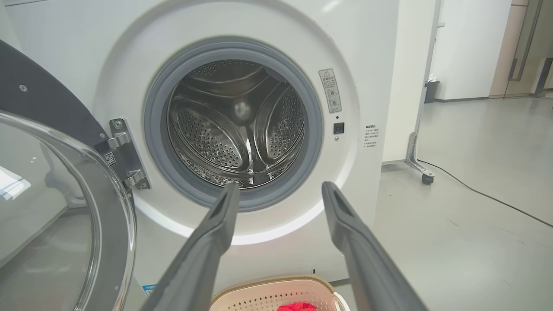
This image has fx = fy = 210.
Relative to the camera, the point at (236, 264) sits at a depth of 45cm.
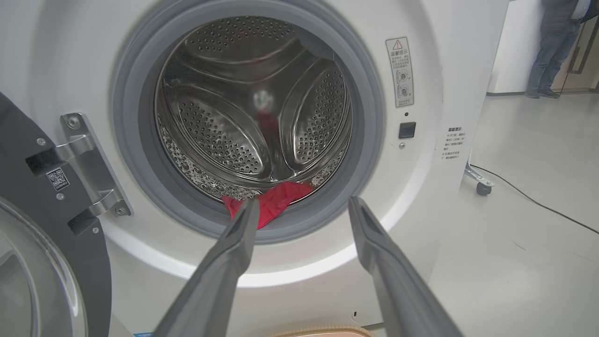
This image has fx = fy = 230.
Relative to the camera, the point at (383, 71) sits at a depth of 23cm.
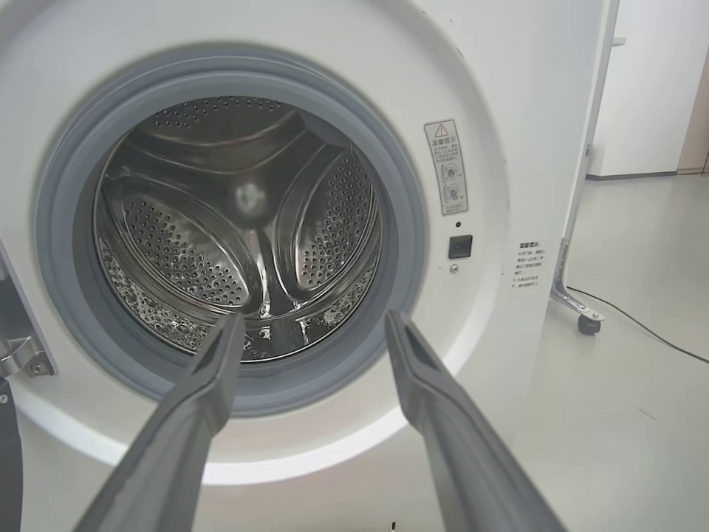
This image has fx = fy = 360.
Relative to the camera, the point at (244, 474) sits at a depth of 34cm.
